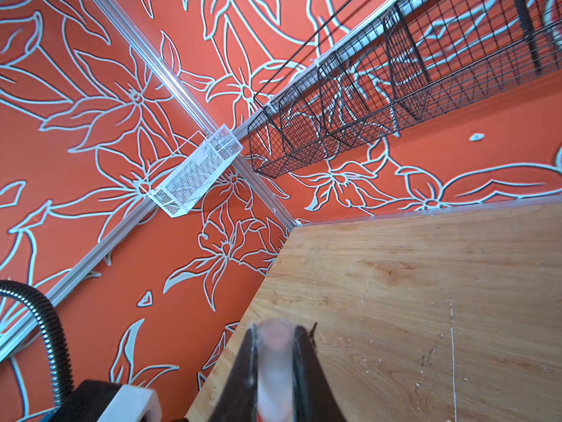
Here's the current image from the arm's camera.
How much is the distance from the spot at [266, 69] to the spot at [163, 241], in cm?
51.5 cm
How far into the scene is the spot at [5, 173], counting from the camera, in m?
0.495 m
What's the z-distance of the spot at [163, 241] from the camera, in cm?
67.6 cm
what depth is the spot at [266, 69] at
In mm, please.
542 mm
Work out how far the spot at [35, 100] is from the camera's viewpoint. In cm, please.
53.6 cm
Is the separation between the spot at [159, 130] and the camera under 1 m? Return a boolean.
true
